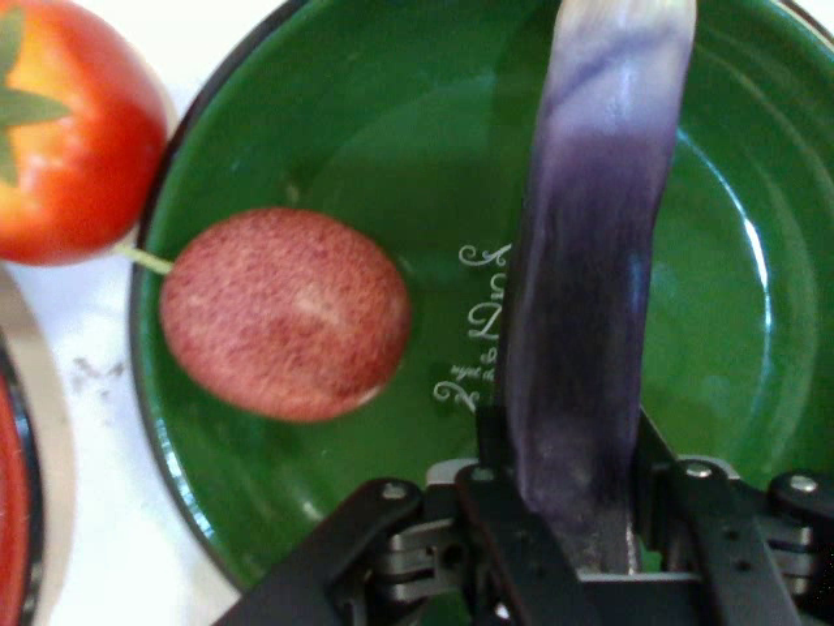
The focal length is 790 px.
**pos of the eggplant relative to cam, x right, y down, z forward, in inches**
1.5, -1.6, 6.2

